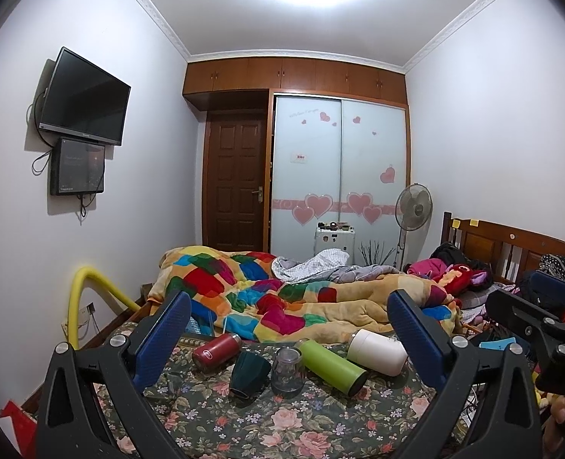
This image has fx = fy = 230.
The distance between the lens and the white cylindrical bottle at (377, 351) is 0.43 metres.
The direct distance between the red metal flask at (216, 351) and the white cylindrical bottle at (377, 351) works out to 0.36 metres.
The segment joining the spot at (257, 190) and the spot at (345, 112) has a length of 1.45 metres.
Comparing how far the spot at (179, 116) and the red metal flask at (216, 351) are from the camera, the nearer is the red metal flask at (216, 351).
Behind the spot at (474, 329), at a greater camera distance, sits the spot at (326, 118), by 1.51 metres.
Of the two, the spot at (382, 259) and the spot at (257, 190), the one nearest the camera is the spot at (382, 259).
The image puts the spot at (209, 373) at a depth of 0.45 metres.
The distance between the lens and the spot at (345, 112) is 2.21 metres.
